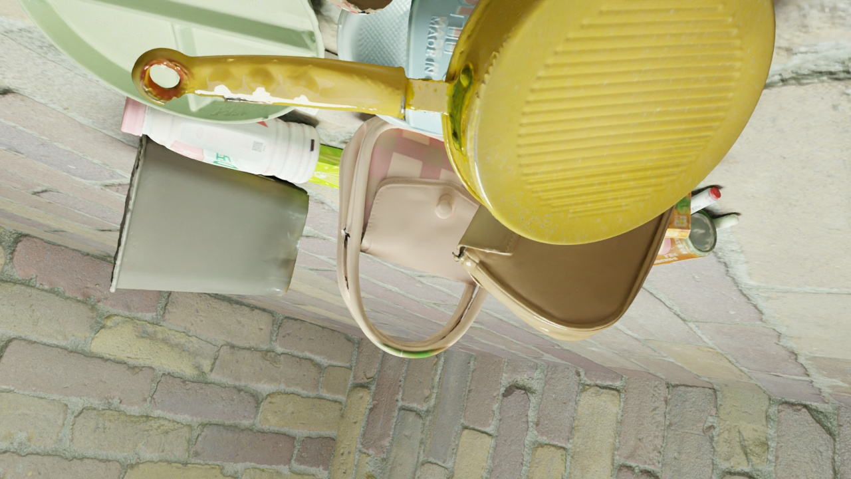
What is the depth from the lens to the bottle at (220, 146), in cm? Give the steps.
Edges: (122, 118), (318, 157)
Real size parallel to the image plane ~ 21.3 cm
Apparent size = sqrt((318 - 122)**2 + (157 - 118)**2) = 200 px
Focal length ~ 610 px
Distance from the camera = focal length * real size / apparent size = 610 * 21.3 / 200 = 65.0 cm
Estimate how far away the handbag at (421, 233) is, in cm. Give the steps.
Edges: (378, 117), (403, 357)
Real size parallel to the image plane ~ 24.9 cm
Apparent size = sqrt((403 - 378)**2 + (357 - 117)**2) = 241 px
Distance from the camera = focal length * real size / apparent size = 610 * 24.9 / 241 = 63.0 cm
